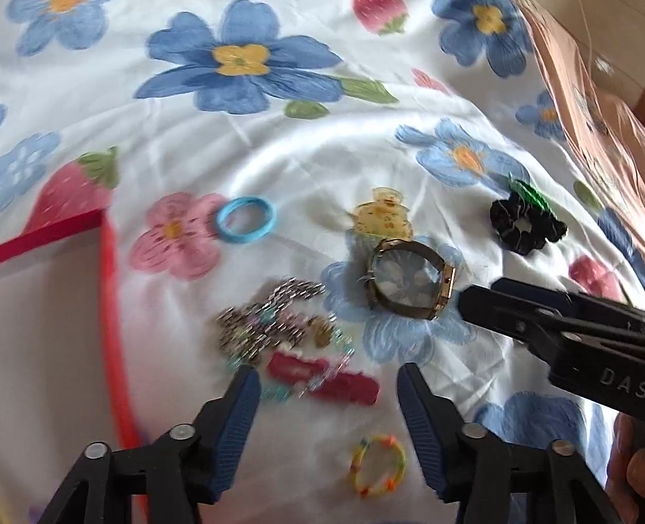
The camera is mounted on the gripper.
(1) Is it more than 30 centimeters from the camera to the red hair clip @ <354, 387>?
[A] Yes
[B] No
Solution: B
(2) What distance separates the point at <534, 407> from the camera?
[A] 15 centimeters
[B] 9 centimeters
Solution: A
(3) What is the distance between the camera and the point at <354, 150>?
[A] 9 centimeters
[B] 13 centimeters
[C] 19 centimeters
[D] 28 centimeters
Solution: D
